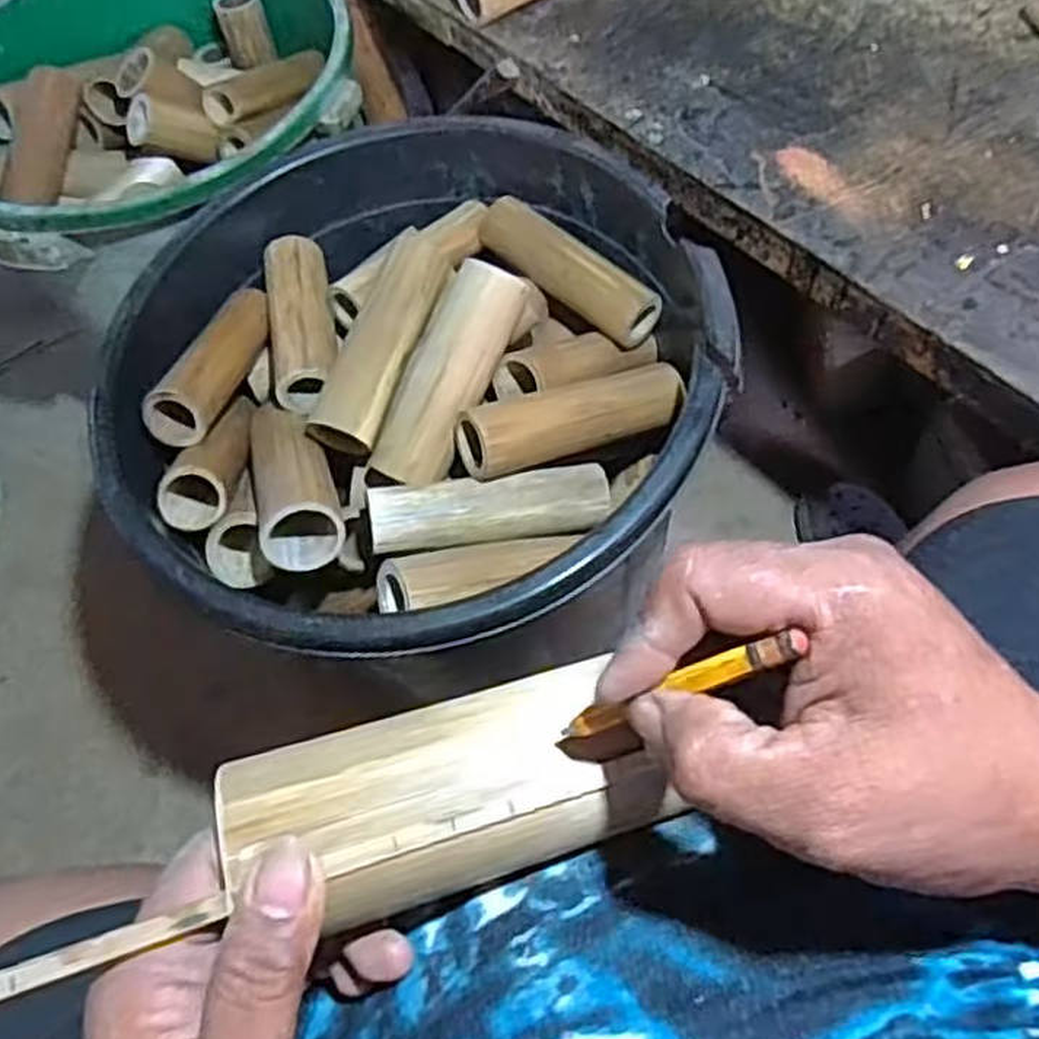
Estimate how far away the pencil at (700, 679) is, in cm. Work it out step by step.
Edge pixels: (568, 728), (806, 638)
Actual span across the view ≈ 6.9 cm
Span in the image = sqrt((806 - 568)^2 + (728 - 638)^2) = 254 px
Focal length ≈ 920 px
Distance = focal length * actual span / span in the image = 920 * 6.9 / 254 = 25.0 cm
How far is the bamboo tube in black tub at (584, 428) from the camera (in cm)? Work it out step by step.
Edge pixels: (459, 449), (684, 395)
Actual span across the view ≈ 17.6 cm
Span in the image = sqrt((684 - 459)^2 + (449 - 395)^2) = 231 px
Distance = focal length * actual span / span in the image = 920 * 17.6 / 231 = 70.1 cm
